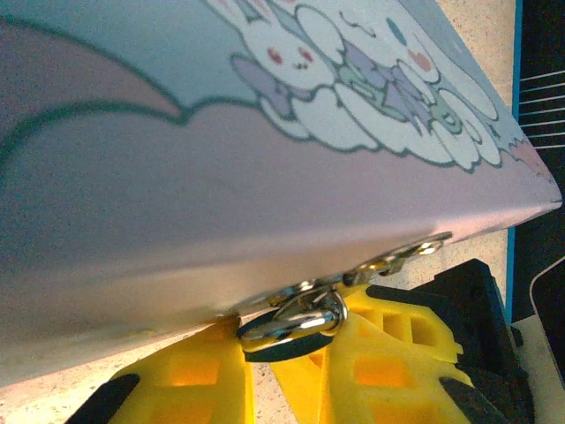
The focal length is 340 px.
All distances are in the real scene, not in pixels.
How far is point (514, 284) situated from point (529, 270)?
0.105 ft

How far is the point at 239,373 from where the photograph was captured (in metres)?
0.073

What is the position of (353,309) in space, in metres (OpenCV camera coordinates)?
(0.026, 0.036, 0.128)

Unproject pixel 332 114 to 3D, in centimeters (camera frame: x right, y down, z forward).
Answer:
(0.9, -1.7, 6.1)

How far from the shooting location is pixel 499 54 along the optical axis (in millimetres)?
458

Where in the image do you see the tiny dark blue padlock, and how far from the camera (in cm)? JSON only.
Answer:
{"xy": [284, 351], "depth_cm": 8.2}

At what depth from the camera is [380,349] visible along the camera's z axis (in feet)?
0.240

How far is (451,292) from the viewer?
0.159m

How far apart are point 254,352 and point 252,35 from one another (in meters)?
0.065

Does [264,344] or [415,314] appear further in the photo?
[415,314]

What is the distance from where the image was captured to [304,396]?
0.116m

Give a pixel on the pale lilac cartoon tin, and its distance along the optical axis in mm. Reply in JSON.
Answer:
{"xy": [266, 159], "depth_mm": 48}

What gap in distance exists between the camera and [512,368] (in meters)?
0.130

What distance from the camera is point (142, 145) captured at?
0.039 metres

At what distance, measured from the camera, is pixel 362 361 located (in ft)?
0.228

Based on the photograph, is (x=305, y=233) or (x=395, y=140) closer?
(x=305, y=233)

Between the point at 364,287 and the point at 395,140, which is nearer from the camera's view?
the point at 395,140

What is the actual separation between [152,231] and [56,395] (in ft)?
0.461
